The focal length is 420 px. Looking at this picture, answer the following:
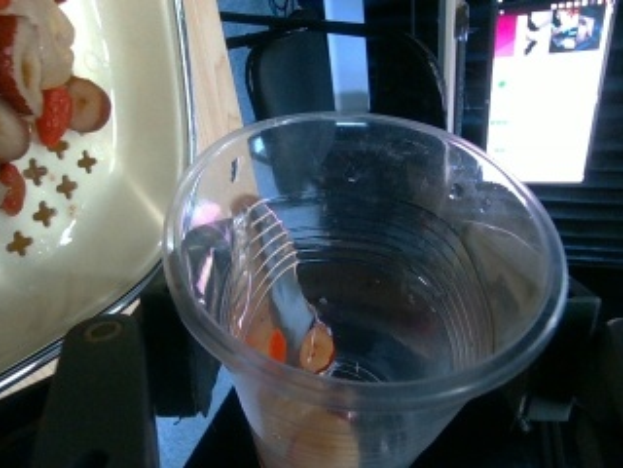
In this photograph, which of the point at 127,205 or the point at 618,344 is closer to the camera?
the point at 618,344

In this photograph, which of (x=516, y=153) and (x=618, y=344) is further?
(x=516, y=153)

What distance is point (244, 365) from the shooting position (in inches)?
2.35

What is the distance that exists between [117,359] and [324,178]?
68mm

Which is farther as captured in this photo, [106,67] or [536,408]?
[106,67]

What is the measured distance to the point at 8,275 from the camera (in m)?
0.116

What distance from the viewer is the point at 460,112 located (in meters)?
1.644

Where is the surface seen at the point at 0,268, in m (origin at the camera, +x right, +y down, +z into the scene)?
(-0.086, 0.009, 0.115)

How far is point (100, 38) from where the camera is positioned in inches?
5.24

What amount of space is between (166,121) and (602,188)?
238.3 cm

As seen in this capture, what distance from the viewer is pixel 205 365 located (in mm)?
78

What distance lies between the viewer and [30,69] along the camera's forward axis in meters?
0.094

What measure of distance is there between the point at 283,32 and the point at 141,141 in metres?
0.794

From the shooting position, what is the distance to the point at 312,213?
118 millimetres

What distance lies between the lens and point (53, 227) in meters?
0.128

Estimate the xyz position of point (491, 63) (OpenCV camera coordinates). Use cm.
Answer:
(70.2, -66.5, 165.7)

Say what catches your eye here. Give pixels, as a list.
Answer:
- clear plastic cup (363,293)

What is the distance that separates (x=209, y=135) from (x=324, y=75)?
844 mm
